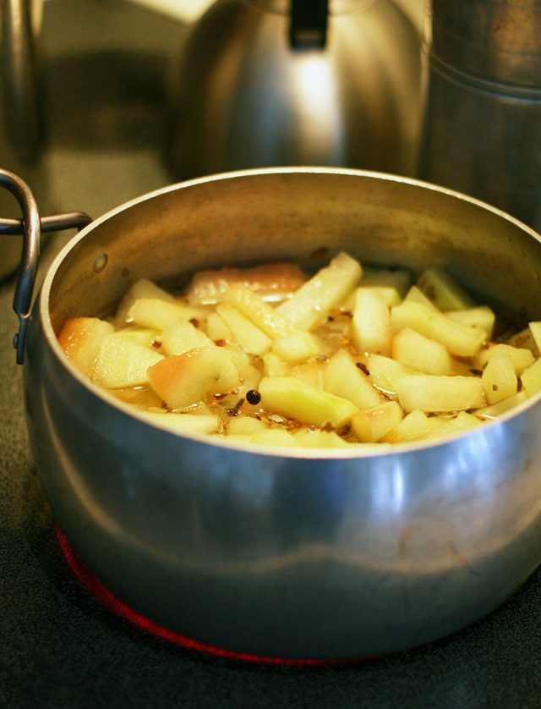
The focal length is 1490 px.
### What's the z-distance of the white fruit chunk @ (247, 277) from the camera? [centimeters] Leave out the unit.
65.9

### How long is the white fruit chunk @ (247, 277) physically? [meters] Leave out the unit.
0.052

